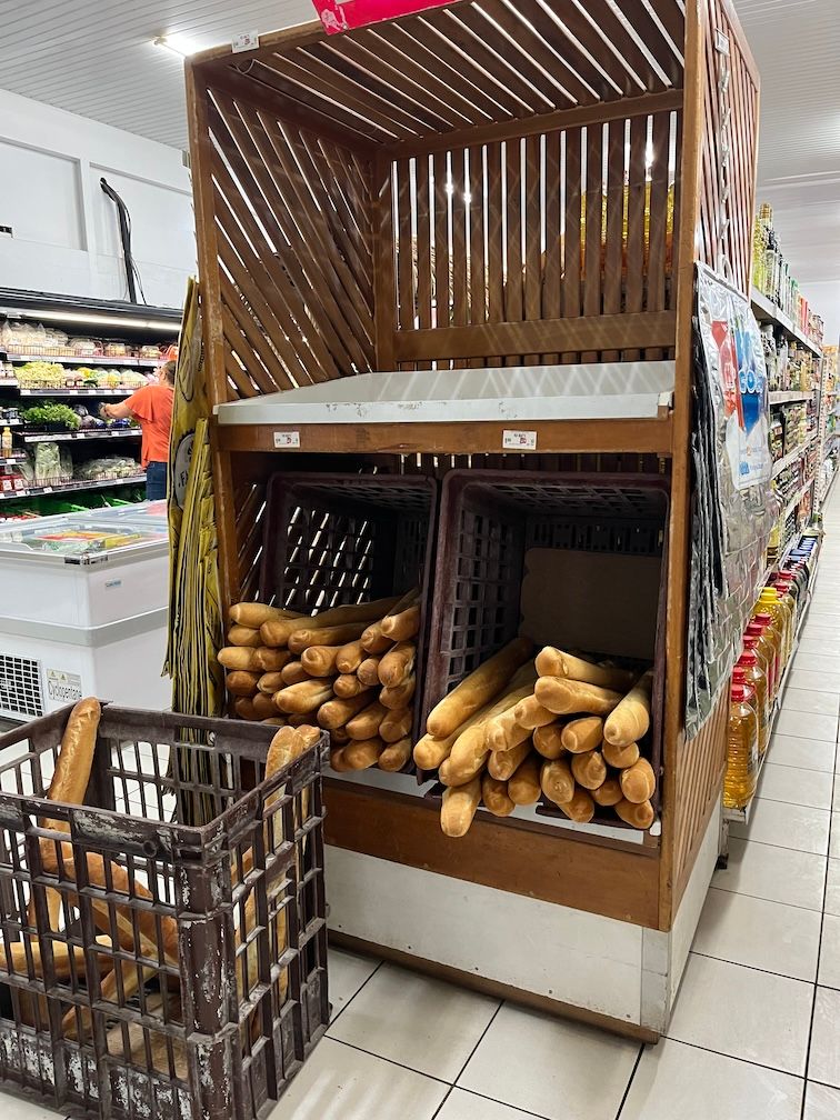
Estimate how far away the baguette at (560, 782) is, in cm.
162.3
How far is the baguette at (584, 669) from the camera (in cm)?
169.4
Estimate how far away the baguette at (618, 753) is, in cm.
158.9
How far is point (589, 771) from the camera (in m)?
1.600
